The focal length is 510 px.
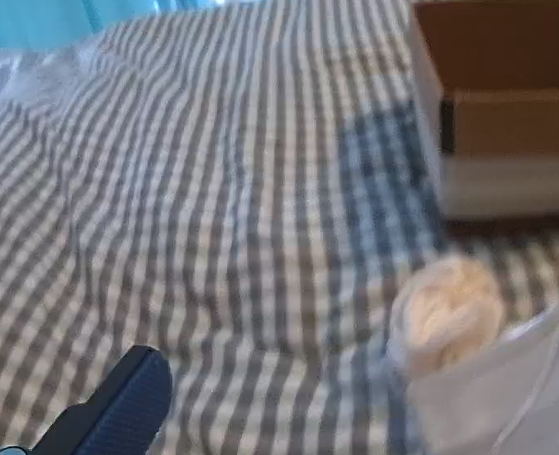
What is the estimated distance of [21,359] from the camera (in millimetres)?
283

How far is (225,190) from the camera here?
0.417 meters

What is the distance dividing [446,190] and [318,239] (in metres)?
0.096

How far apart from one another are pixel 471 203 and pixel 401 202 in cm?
6.5

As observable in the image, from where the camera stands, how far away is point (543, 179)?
0.937 ft

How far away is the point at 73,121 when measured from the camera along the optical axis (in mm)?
518

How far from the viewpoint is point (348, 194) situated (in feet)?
1.272

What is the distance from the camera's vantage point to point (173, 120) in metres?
0.502

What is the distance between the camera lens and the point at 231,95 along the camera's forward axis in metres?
0.526

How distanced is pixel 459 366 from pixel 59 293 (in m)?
0.283

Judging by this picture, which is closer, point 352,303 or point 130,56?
point 352,303

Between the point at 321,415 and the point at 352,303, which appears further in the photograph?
the point at 352,303

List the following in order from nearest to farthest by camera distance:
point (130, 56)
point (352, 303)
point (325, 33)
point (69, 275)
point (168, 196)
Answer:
point (352, 303) → point (69, 275) → point (168, 196) → point (325, 33) → point (130, 56)

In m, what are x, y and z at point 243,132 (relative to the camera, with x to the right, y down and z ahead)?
(-0.034, -0.086, 0.462)

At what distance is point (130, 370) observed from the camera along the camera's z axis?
9.7cm

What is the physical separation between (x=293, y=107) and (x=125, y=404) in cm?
42.4

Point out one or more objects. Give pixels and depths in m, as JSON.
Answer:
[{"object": "grey-and-white checked bed", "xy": [188, 181], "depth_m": 0.433}]

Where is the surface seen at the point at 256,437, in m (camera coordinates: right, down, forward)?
(-0.016, 0.115, 0.266)
